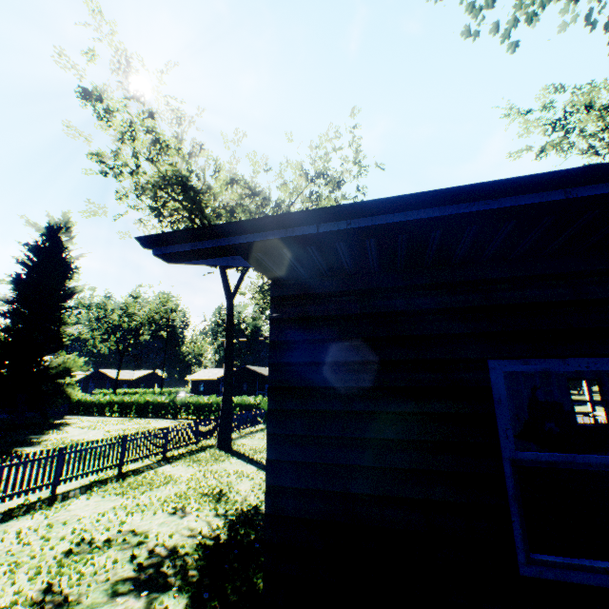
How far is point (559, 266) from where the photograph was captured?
8.92ft

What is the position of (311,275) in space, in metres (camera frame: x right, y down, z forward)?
(0.08, -0.31, 3.29)

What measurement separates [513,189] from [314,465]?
270cm

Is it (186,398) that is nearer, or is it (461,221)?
(461,221)

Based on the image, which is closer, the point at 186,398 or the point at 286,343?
the point at 286,343

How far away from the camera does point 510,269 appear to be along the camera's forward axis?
9.27ft

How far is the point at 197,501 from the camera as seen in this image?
352 inches

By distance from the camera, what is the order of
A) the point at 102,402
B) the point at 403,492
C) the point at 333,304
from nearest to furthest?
the point at 403,492 → the point at 333,304 → the point at 102,402

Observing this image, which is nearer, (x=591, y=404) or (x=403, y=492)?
(x=403, y=492)

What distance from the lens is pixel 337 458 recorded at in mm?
2840

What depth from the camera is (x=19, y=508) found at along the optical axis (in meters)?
8.33

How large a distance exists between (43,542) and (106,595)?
9.10 feet

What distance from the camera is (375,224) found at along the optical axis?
1983 millimetres

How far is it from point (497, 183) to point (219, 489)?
1135 cm

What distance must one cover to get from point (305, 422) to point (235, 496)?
8.25 metres

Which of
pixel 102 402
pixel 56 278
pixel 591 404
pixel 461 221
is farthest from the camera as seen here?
pixel 102 402

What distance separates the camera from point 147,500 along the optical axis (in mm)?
9023

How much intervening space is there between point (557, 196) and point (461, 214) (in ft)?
1.61

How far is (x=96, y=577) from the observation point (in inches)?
215

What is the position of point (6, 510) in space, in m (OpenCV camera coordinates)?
(-8.04, 5.56, 8.21)

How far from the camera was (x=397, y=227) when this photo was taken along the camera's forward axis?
6.63 feet

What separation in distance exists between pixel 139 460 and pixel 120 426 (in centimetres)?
1457

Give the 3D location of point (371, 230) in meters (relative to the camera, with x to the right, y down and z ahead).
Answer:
(0.45, -0.50, 2.06)
